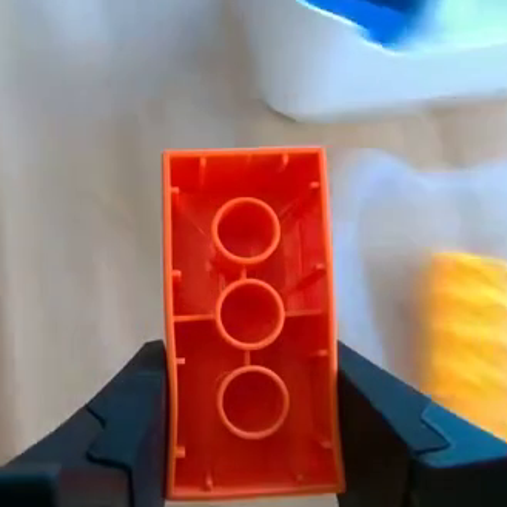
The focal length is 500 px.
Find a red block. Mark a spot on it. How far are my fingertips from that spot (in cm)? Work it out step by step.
Where the fingertips would meet: pixel (241, 364), depth ≈ 10.9 cm
Red block: pixel (245, 308), depth ≈ 9.5 cm
Forward = object depth - fingertip depth = 9.5 - 10.9 = -1.4 cm
Right of the fingertips ≈ 0.0 cm
Down from the fingertips ≈ -1.3 cm
Straight-line distance = √(forward² + right² + down²) = √((-1.4)² + 0.0² + (-1.3)²) = 1.9 cm
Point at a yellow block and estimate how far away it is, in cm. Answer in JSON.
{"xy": [478, 347], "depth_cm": 20.5}
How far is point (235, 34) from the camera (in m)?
0.264
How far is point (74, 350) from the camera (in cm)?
22.4
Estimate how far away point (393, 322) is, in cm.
23.3
